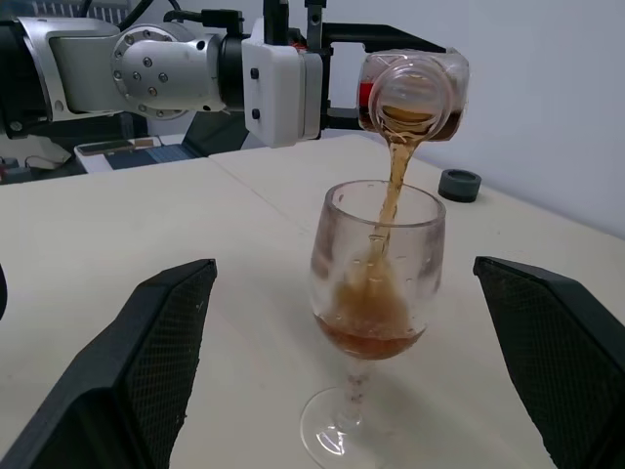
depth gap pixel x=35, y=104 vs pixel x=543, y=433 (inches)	6.3
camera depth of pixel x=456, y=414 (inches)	10.7
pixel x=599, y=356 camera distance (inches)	2.4
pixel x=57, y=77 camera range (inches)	9.1
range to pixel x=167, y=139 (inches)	42.0
